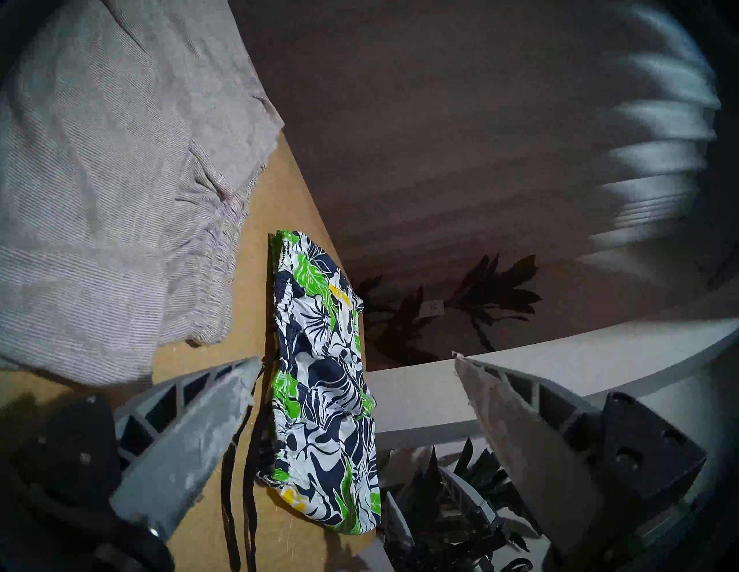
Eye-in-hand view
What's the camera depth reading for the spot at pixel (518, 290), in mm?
1283 mm.

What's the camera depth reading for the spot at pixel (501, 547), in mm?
253 mm.

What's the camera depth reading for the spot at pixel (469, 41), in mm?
713 mm.

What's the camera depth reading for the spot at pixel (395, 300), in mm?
1452 mm.

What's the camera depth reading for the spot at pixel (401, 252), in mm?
1411 mm.

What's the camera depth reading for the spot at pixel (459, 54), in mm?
742 mm.

